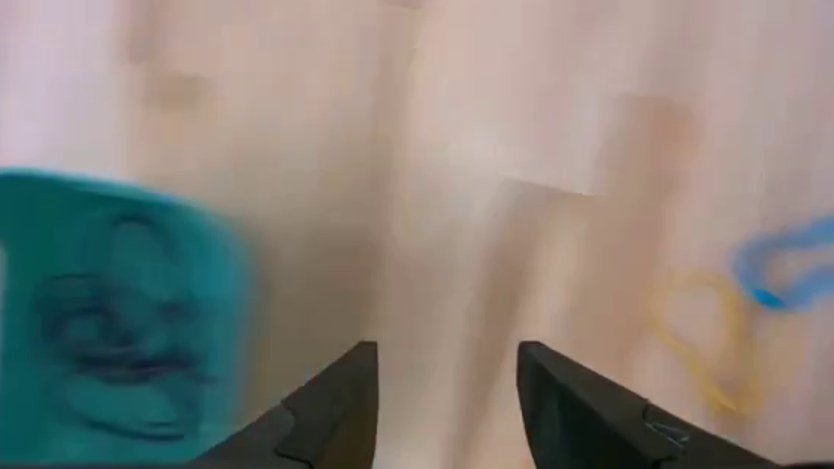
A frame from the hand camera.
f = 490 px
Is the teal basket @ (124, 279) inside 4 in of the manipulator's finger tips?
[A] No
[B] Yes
A
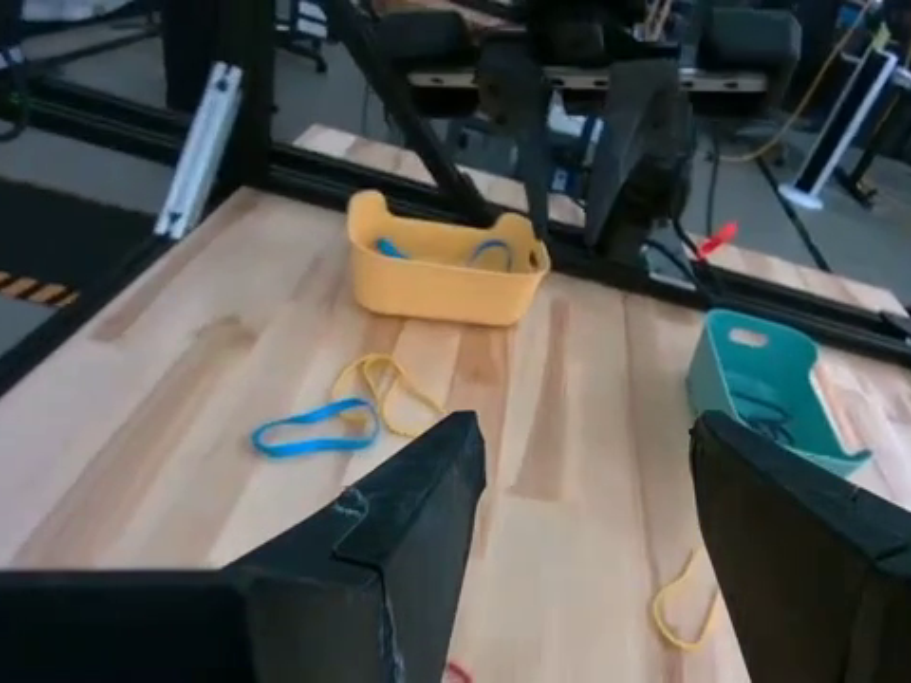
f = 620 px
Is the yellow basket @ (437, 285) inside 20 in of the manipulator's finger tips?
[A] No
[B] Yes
B
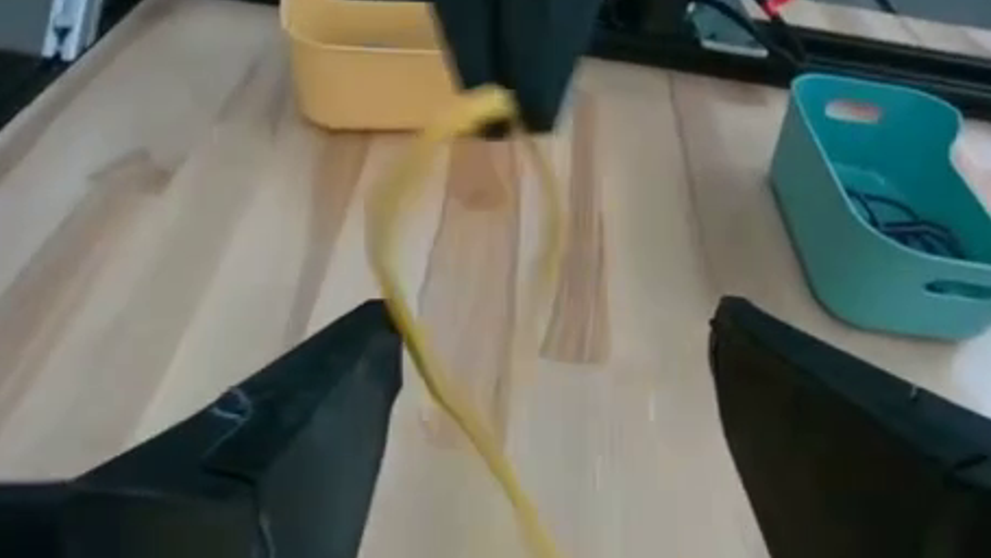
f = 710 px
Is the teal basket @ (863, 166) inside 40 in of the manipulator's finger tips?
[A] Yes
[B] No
A
